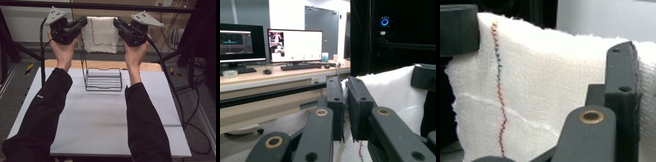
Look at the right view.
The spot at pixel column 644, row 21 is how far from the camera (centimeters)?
137.6 cm
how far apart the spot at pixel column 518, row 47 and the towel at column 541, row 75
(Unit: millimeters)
20 mm
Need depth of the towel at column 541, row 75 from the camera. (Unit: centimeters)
16.6 cm
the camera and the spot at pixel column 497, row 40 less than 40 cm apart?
Yep
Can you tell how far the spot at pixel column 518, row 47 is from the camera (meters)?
0.172 m
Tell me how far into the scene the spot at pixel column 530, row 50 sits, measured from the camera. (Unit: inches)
6.6 in
